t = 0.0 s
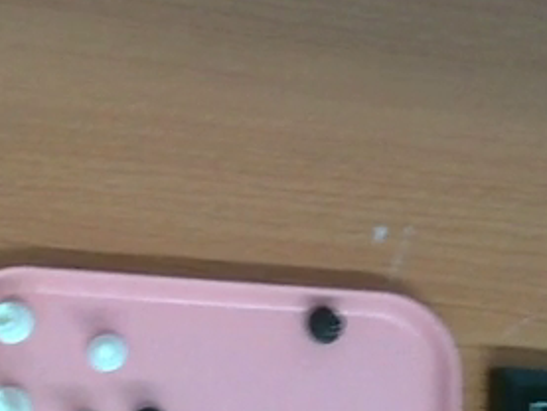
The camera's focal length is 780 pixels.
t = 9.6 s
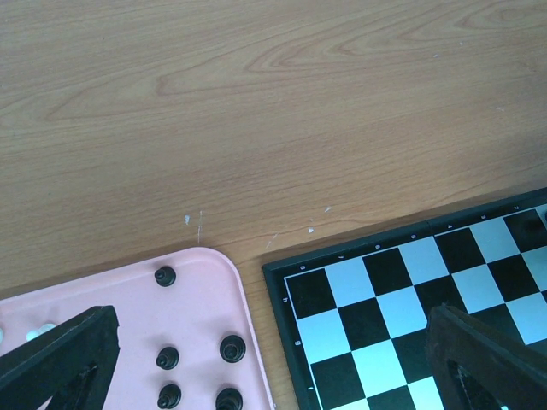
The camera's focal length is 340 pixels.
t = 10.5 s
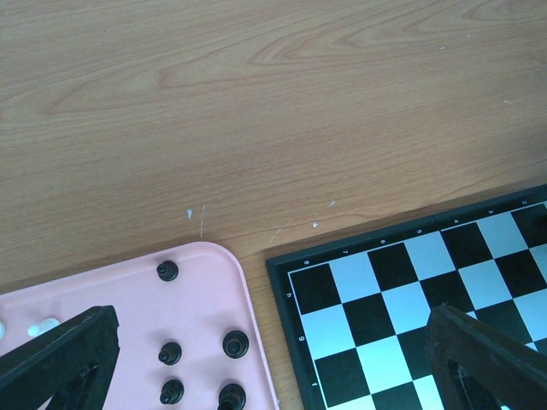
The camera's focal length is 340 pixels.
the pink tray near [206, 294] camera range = 26.0 cm.
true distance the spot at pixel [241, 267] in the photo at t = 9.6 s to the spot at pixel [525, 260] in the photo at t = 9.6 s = 23.0 cm.
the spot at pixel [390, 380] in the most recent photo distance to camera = 23.3 cm.
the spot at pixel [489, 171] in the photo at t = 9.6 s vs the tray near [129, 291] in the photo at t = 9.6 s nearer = The tray near [129, 291] in the photo at t = 9.6 s.
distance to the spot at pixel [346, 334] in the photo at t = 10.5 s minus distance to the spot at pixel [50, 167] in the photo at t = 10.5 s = -5.1 cm.
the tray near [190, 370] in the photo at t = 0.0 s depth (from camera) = 32.6 cm.
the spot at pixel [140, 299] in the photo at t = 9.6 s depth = 26.2 cm.
